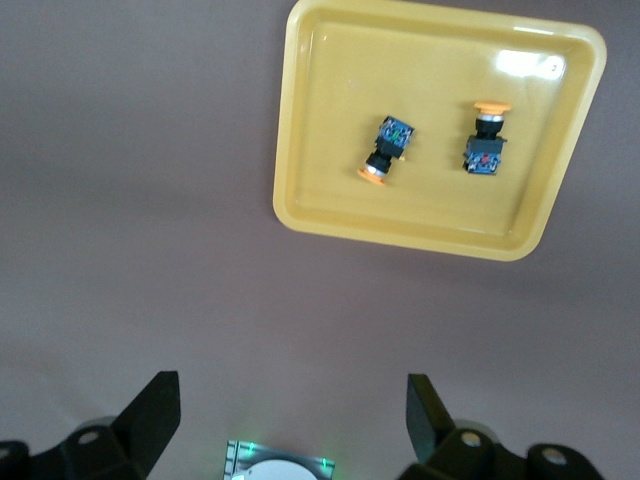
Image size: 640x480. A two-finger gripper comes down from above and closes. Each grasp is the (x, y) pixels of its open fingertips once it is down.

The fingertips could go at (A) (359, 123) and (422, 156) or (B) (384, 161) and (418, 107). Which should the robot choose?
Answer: A

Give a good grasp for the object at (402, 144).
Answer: [[364, 139], [408, 160]]

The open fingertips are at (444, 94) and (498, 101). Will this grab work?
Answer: No

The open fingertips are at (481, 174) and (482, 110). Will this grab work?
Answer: No

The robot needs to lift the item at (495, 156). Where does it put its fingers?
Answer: [[457, 135], [509, 140]]

